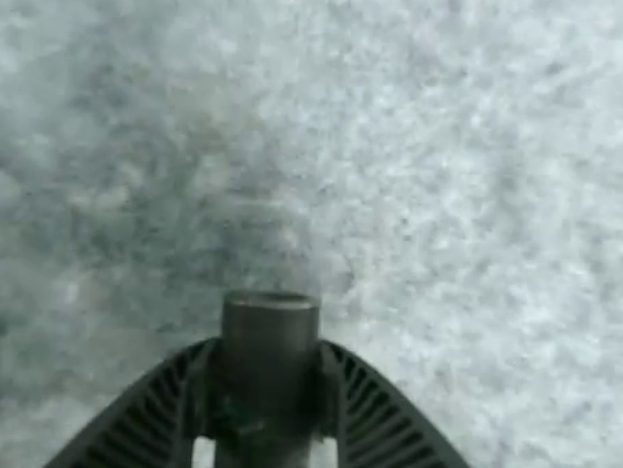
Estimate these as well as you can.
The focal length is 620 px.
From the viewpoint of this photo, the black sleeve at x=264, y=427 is 0.106 metres away.
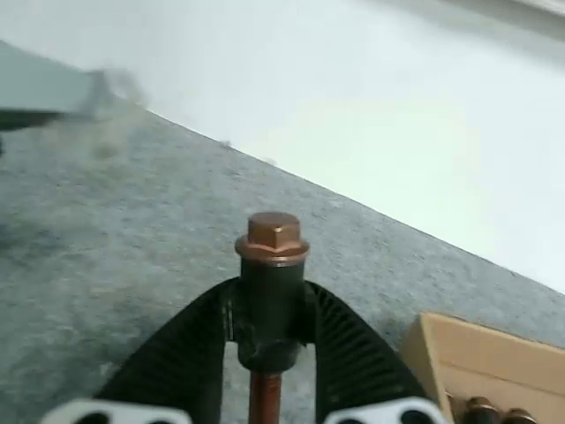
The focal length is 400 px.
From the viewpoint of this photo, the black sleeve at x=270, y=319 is 0.112 metres away.
